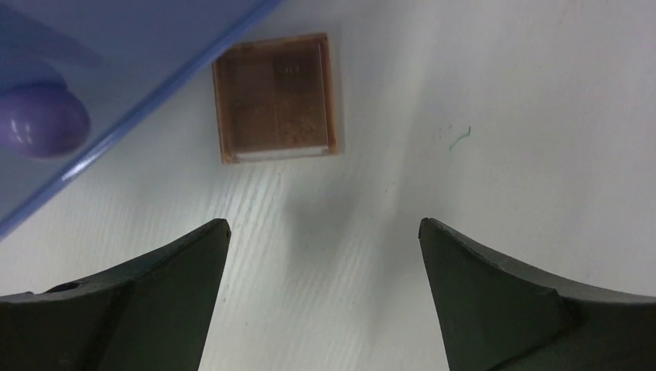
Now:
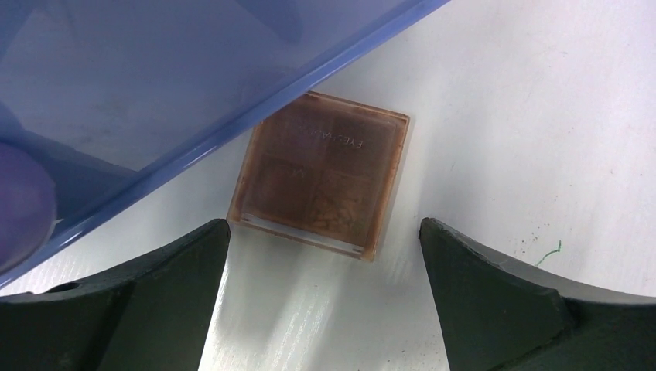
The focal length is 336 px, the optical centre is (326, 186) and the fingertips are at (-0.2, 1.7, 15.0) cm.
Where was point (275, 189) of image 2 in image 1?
[248, 128]
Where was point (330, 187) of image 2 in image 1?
[287, 111]
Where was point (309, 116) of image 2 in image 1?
[252, 63]
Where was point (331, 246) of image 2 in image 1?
[305, 154]
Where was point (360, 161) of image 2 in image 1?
[301, 83]
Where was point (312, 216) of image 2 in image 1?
[282, 137]
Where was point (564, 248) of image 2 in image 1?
[473, 132]
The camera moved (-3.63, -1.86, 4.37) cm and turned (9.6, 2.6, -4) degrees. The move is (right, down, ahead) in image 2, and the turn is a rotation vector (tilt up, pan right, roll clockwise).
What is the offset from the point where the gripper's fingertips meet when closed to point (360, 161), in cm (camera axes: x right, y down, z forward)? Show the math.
In image 1: (301, 83)
Lens distortion: small
Without the rotation = (301, 83) rotated by (-9.6, -2.6, 4) degrees = (292, 140)
Parallax in x = 292 − 360 = -68 px
Pixels from centre = 292 − 326 = -34 px
Depth = (focal length × move right − pixels from centre × move ahead) ÷ parallax = (336 × (-3.63) − (-34) × 4.37) ÷ (-68) = (-1219.68 − (-148.58)) ÷ (-68) = -1071.1 ÷ (-68) = 15.8 cm
Right of the camera = (x − centre x) × depth ÷ focal length = (360 − 326) × 15.8 ÷ 336 = 1.6 cm
Down from the camera = (y − centre y) × depth ÷ focal length = (161 − 186) × 15.8 ÷ 336 = -1.2 cm
Offset = (right, down, depth) − fingertips = (1.6, -1.2, 15.8) − (-0.2, 1.7, 15.0) = (1.8, -2.9, 0.8) cm
If I closed now, would that point be between the fingertips? no
